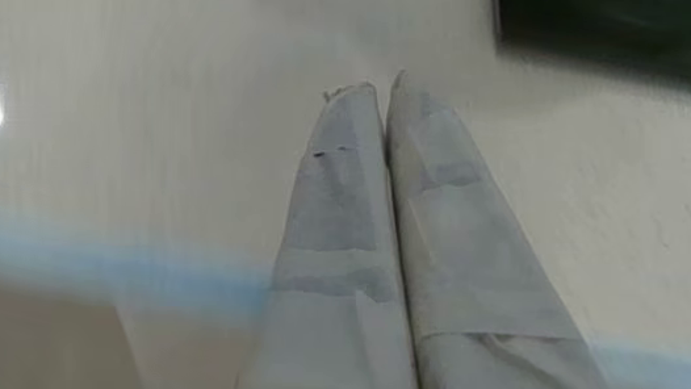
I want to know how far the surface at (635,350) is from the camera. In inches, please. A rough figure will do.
The range from the camera to the surface at (635,350) is 15 inches.
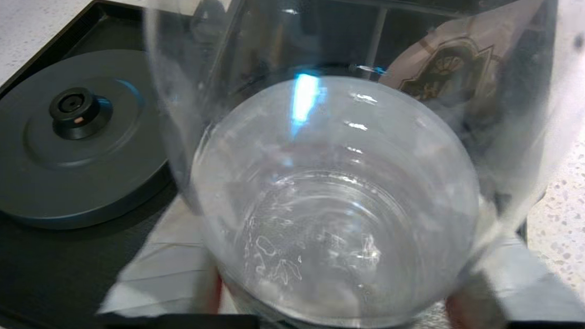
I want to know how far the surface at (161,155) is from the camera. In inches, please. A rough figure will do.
The range from the camera to the surface at (161,155) is 8 inches.
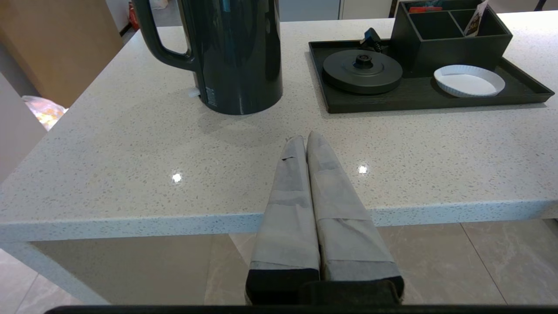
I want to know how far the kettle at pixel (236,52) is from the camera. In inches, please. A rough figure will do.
The range from the camera to the kettle at pixel (236,52) is 14 inches.
